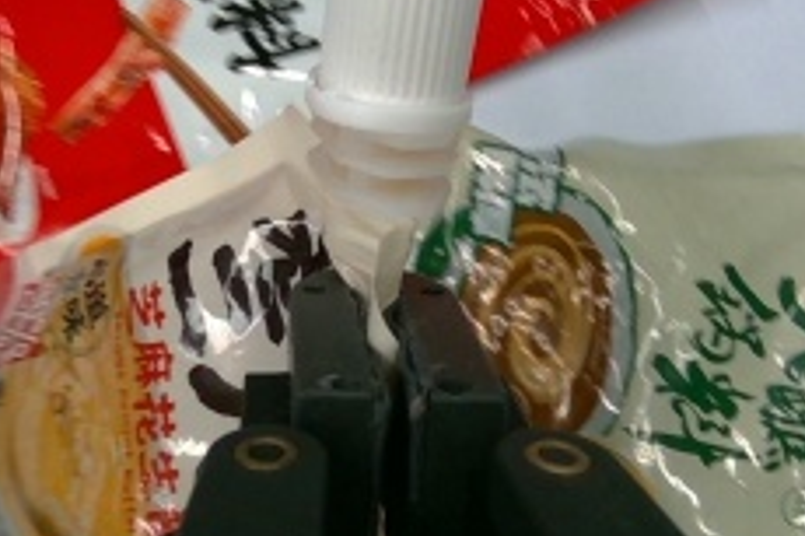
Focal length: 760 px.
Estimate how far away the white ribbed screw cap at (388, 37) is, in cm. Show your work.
True size: about 1.8 cm
Edge pixels: (323, 30), (469, 47)
Apparent size = sqrt((469 - 323)^2 + (47 - 30)^2) = 147 px
Depth = focal length * true size / apparent size = 760 * 1.8 / 147 = 9.3 cm
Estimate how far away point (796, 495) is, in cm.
17.0
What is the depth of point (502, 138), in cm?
20.5
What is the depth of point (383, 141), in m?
0.094
